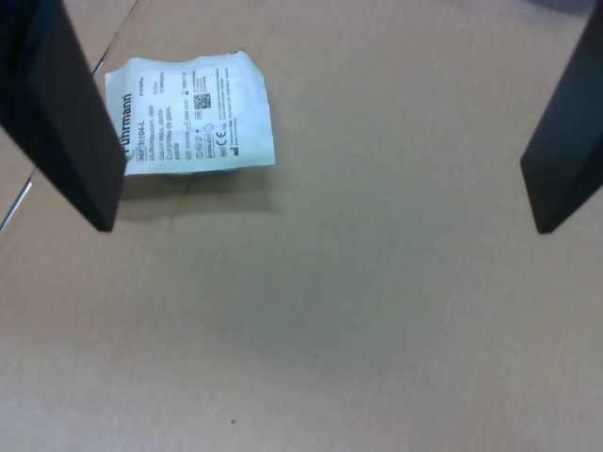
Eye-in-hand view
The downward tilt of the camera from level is 66°.
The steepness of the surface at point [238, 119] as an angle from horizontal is 6°.
